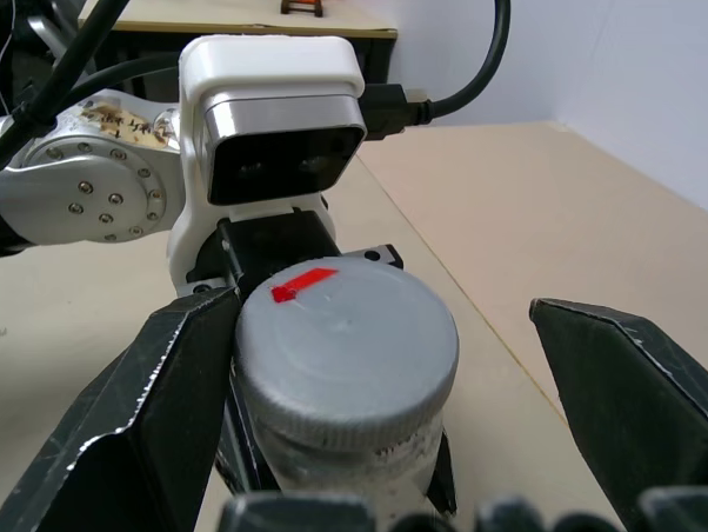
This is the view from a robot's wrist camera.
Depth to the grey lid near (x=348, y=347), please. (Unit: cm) About 9.1 cm.
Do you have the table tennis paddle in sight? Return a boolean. false
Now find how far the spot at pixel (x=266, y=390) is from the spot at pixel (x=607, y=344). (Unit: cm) Looks like 5.9 cm.
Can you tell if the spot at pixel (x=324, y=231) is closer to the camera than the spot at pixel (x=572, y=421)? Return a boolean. false
